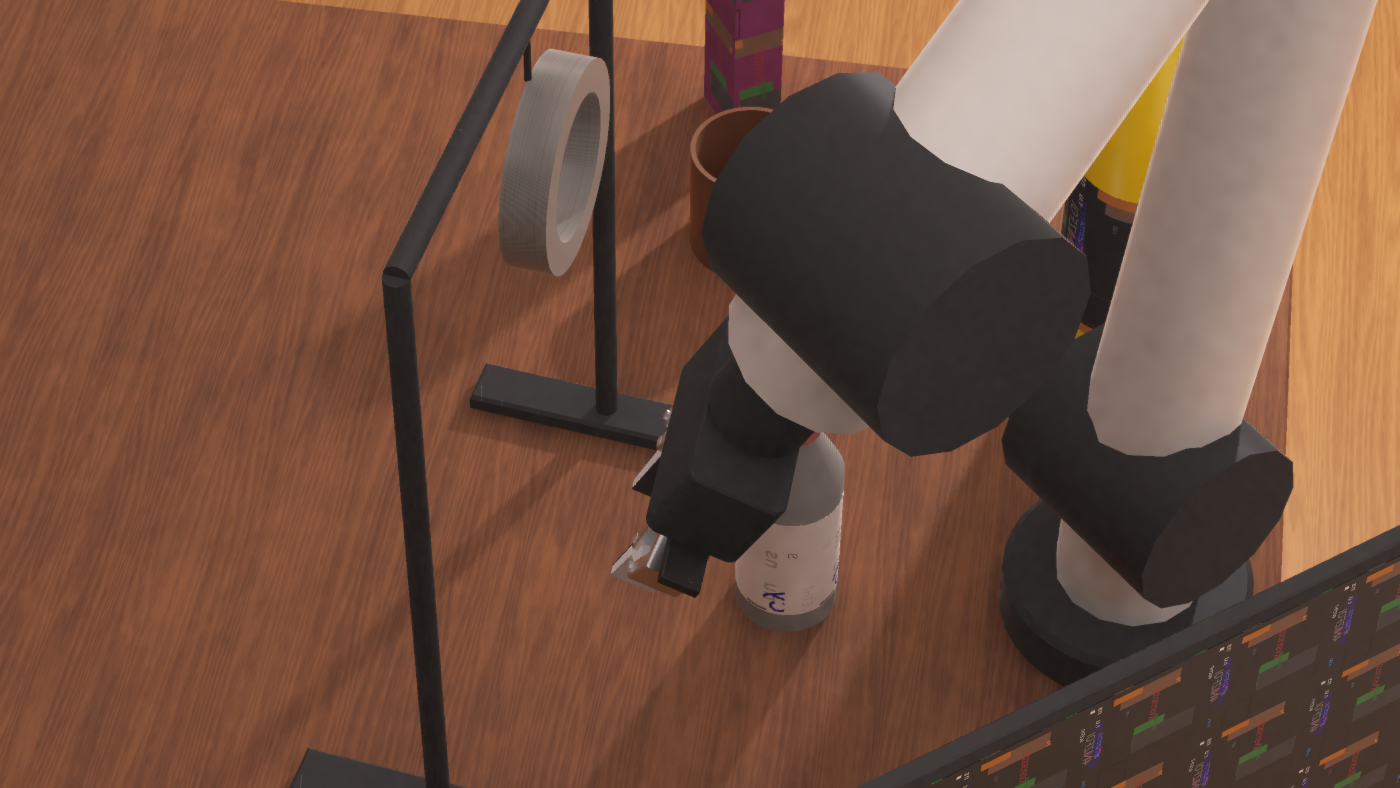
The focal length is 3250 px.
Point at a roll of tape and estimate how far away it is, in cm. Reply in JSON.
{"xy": [535, 159], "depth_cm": 155.3}
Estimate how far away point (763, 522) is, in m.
1.369
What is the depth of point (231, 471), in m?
1.884
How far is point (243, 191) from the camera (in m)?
2.043
